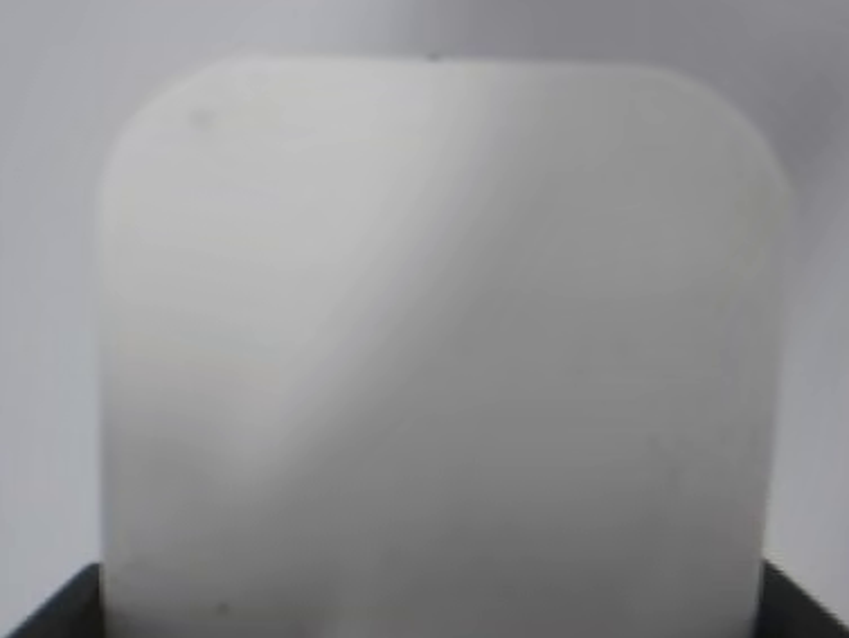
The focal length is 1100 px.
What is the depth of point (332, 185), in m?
0.096
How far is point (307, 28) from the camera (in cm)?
22.5
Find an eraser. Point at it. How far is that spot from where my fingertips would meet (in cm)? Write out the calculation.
Where the fingertips would meet: pixel (418, 630), depth ≈ 12.1 cm
Eraser: pixel (435, 485), depth ≈ 9.9 cm
Ahead = object depth - fingertip depth = 9.9 - 12.1 = -2.2 cm
Right of the fingertips ≈ 0.2 cm
Down from the fingertips ≈ -1.8 cm
Distance = √(ahead² + right² + down²) = √((-2.2)² + 0.2² + (-1.8)²) = 2.8 cm
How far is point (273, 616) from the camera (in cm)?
10.0
